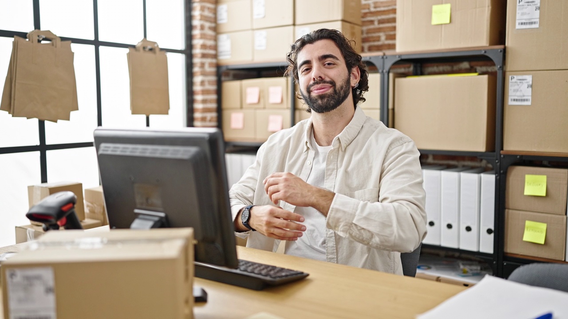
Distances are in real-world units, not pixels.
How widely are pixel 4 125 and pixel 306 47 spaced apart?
1.58 metres

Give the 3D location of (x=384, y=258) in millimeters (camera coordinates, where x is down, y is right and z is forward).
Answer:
(314, 321, 1587)

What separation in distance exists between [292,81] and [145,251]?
2.48m

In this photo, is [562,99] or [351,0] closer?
[562,99]

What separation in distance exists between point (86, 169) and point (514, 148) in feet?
7.82

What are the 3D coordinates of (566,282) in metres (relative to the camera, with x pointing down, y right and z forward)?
(0.29, 0.66, 1.17)

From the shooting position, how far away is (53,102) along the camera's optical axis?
8.43 feet

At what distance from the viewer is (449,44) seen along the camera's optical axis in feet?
8.72

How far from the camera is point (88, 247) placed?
31.9 inches

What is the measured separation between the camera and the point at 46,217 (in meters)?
1.04

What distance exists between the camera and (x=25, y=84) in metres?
2.43

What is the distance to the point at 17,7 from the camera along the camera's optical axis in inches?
98.6

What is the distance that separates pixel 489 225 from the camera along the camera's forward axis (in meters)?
2.62

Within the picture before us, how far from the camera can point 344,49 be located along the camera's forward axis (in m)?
1.98

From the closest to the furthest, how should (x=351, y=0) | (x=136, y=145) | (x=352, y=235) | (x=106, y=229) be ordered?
(x=136, y=145), (x=352, y=235), (x=106, y=229), (x=351, y=0)

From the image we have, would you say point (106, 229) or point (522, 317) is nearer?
point (522, 317)

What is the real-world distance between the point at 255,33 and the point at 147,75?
2.52 feet

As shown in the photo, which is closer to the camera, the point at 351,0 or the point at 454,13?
the point at 454,13

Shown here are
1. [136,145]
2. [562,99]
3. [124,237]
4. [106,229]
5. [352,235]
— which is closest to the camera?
[124,237]

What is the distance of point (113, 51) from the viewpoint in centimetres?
303

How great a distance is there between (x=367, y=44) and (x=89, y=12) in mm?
1757

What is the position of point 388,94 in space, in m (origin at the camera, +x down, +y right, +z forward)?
(-0.37, 0.60, 2.85)

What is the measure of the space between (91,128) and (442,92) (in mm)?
2016
